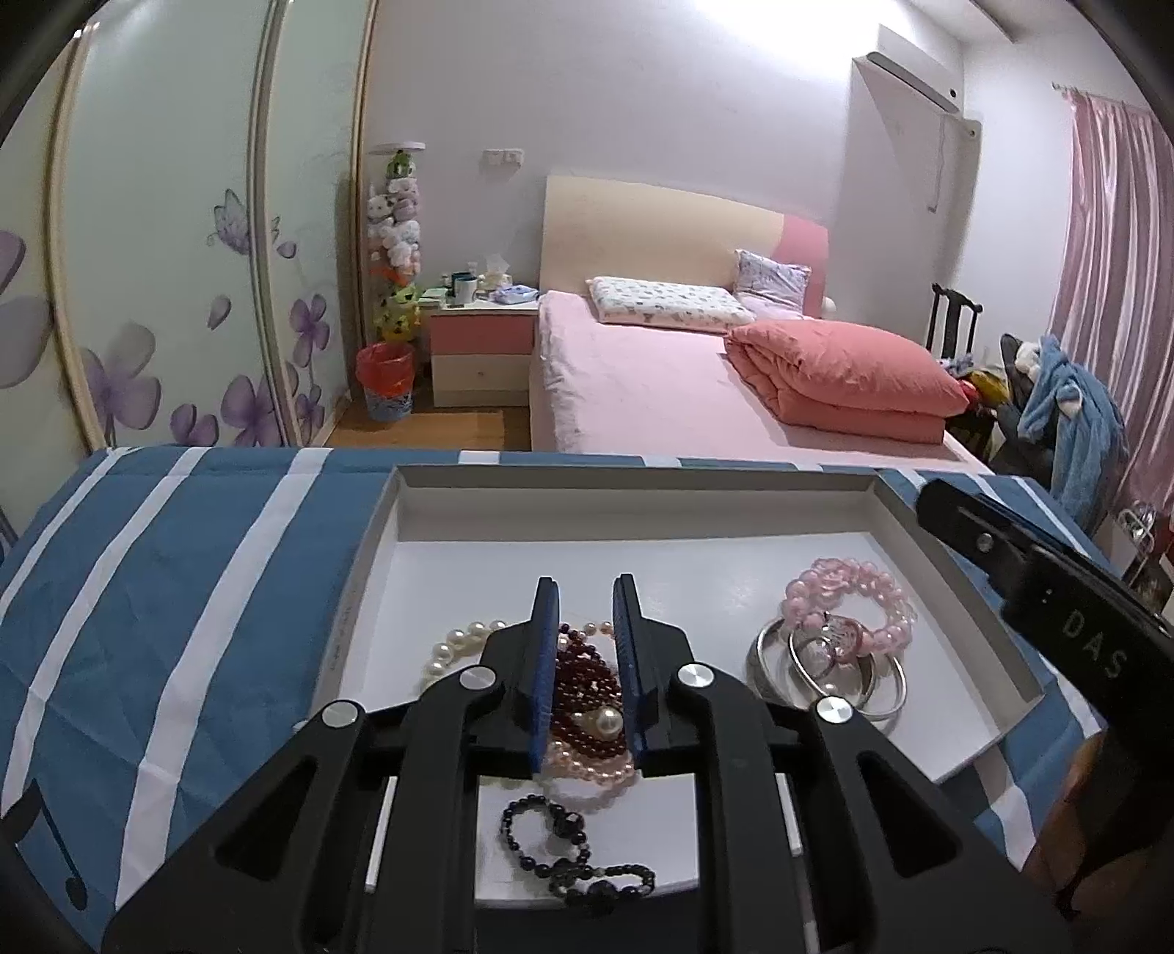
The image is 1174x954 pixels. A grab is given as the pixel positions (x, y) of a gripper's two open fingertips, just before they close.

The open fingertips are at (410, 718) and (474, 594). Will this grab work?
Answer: Yes

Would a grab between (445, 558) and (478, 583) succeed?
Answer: No

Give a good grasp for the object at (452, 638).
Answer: [[407, 699], [499, 613]]

